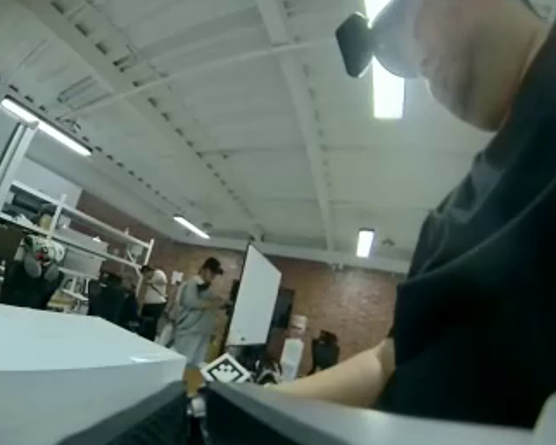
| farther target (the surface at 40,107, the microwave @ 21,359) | The surface at 40,107 |
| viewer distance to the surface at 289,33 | 1.6 metres |
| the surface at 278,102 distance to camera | 2.3 metres |
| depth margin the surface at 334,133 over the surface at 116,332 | 2.1 metres |
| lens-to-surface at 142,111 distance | 2.2 metres |
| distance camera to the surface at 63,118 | 2.3 metres |
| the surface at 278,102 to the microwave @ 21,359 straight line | 2.5 metres |
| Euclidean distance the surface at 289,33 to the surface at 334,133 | 1.2 metres |
